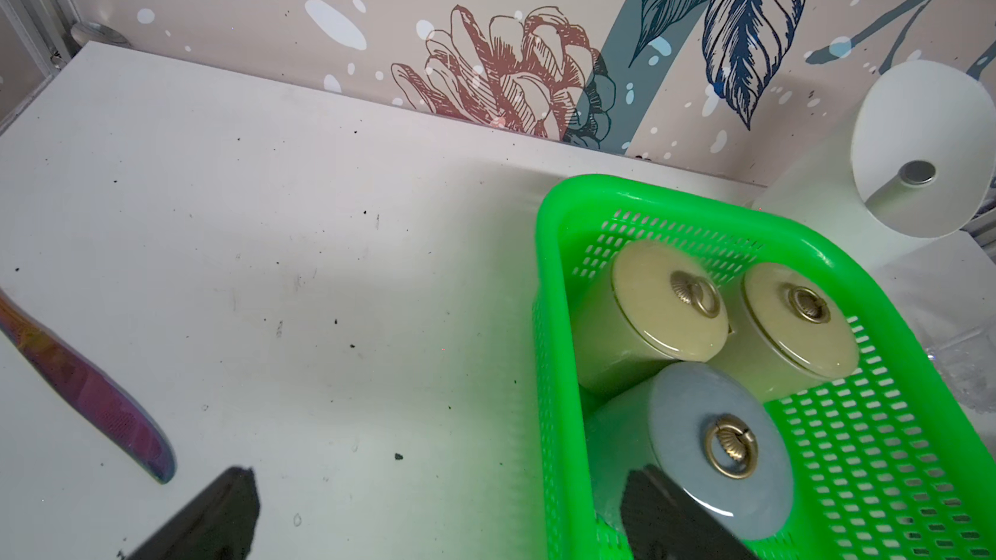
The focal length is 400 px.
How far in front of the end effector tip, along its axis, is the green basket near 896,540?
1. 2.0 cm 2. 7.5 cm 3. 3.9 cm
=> 2
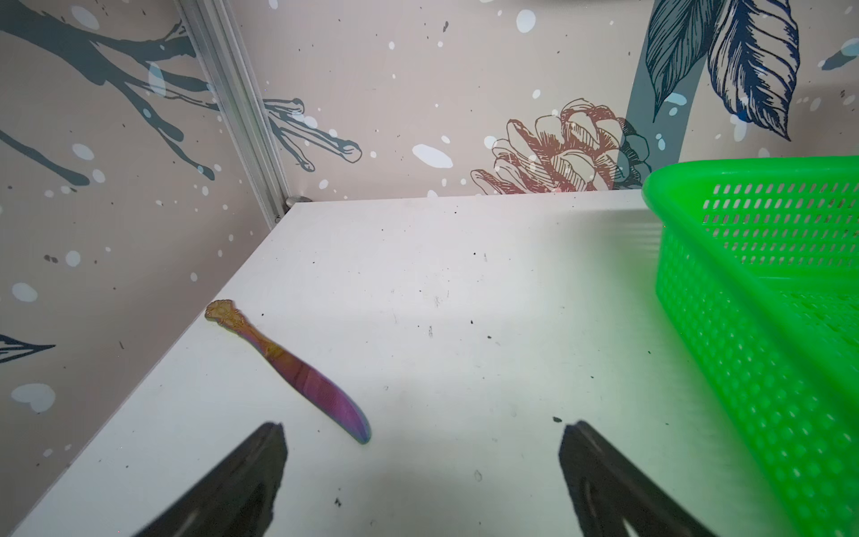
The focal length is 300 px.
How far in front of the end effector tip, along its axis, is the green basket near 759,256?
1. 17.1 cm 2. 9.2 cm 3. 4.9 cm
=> 1
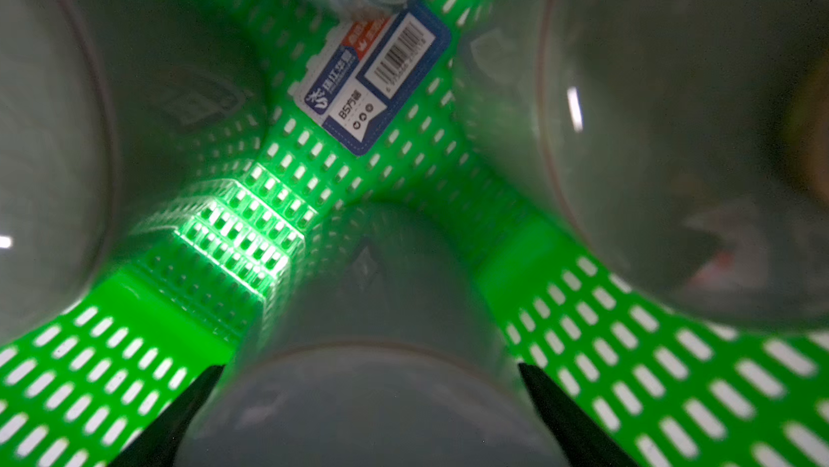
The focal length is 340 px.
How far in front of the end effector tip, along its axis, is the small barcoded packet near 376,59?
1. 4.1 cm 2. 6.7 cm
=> 2
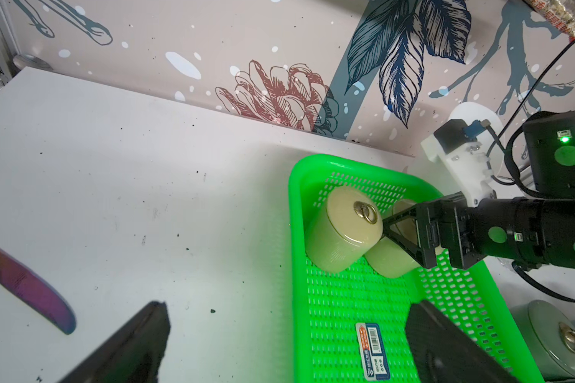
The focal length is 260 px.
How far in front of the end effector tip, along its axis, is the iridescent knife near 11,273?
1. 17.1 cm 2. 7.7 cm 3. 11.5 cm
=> 3
